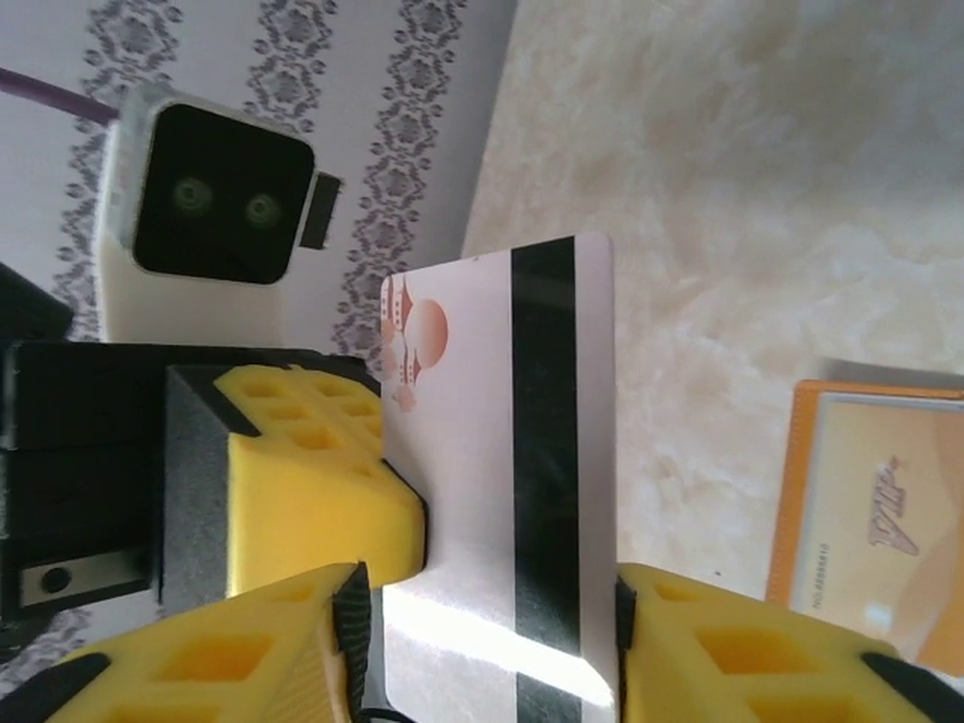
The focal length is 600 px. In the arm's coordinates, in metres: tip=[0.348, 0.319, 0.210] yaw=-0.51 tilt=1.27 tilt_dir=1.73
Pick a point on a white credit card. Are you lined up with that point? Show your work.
White credit card: pixel (482, 452)
Where the gripper would land if it went straight down: (490, 591)
Error right in the picture ≈ 0.005 m
Error up in the picture ≈ 0.021 m
Picture right, in the arm's axes = (cos(yaw), sin(yaw)) = (cos(-0.51), sin(-0.51)) = (0.873, -0.488)
Picture up, in the arm's axes = (-sin(yaw), cos(yaw)) = (0.488, 0.873)
Move = error right × picture right + error up × picture up = 0.005 × (0.873, -0.488) + 0.021 × (0.488, 0.873) = (0.015, 0.016) m
Target = tip + move = (0.348, 0.319) + (0.015, 0.016) = (0.363, 0.335) m
Length of the move = √(0.015² + 0.016²) = 0.022 m
Lined up (within 0.02 m)? 0.022 ≥ 0.02, so no
